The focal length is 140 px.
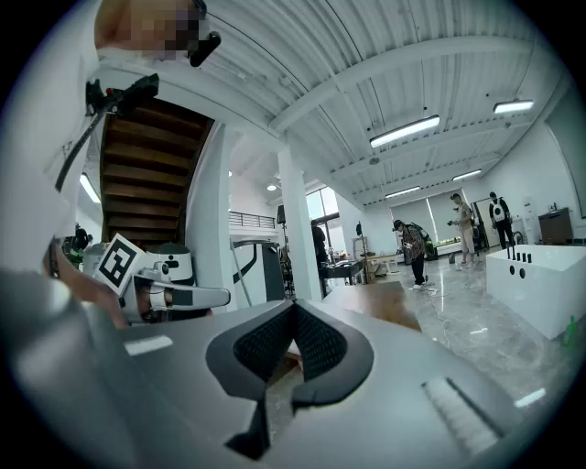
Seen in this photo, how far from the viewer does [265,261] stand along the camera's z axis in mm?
1652

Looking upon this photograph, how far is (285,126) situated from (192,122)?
115.0cm

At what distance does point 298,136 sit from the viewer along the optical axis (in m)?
2.004

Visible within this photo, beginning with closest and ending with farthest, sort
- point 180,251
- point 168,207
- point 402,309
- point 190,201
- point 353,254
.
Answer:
point 402,309 < point 180,251 < point 168,207 < point 190,201 < point 353,254

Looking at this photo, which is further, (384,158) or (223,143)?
(384,158)

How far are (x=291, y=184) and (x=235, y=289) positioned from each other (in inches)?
55.48

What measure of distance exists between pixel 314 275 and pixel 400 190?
431.0cm

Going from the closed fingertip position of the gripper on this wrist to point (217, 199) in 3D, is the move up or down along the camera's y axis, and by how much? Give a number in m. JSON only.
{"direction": "up", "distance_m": 0.356}

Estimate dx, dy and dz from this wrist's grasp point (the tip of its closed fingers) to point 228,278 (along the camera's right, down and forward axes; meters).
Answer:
(-0.534, 0.315, 0.940)

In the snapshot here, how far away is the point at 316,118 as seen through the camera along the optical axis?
5.434 ft

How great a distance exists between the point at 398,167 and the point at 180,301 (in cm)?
436.3

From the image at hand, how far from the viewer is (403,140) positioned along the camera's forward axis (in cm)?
197.6

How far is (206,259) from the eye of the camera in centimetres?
128.0

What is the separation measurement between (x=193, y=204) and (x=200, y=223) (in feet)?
2.069

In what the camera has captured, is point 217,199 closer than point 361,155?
Yes

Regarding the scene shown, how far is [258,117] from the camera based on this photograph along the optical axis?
1.409 meters

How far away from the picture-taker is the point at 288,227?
5.635 ft

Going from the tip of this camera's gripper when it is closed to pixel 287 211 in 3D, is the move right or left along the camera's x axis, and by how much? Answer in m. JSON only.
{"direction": "left", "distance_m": 0.074}

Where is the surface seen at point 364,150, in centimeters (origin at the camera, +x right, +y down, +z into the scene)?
(141.7, -166.1, 237.5)

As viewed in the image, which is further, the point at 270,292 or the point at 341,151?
the point at 341,151

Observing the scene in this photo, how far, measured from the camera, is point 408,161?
2623mm

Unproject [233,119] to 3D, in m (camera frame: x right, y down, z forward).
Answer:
(-0.694, -1.287, 1.233)

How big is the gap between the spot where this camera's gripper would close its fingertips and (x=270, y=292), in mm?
1631

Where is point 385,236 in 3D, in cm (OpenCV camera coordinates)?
(366.3, 14.5, 502.9)

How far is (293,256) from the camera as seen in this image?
64.95 inches

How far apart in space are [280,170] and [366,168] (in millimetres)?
1941

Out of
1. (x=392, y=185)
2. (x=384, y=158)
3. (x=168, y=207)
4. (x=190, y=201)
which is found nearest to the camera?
(x=168, y=207)
